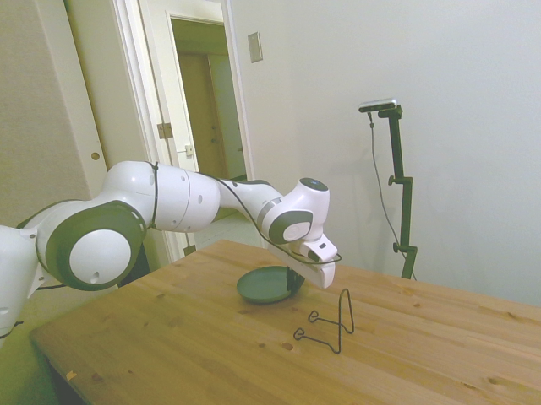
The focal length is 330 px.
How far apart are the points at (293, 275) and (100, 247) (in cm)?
57.4
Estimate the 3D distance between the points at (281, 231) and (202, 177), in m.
0.215
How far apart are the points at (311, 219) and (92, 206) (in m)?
0.429
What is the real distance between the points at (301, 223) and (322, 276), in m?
0.167
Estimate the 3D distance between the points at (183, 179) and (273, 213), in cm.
23.1
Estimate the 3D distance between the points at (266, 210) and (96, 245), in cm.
37.5
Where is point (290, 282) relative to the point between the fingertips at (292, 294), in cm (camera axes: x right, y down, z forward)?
-0.9, -3.9, -2.5
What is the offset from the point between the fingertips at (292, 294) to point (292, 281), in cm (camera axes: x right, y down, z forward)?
-0.4, -4.3, -3.1
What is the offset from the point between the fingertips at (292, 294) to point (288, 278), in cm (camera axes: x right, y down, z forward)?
-1.3, -5.0, -2.5
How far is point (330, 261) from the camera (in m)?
0.789
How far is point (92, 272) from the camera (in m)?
0.385
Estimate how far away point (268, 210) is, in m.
0.702
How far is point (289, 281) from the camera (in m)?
0.895
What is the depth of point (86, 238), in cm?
38.2
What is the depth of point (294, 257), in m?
0.842
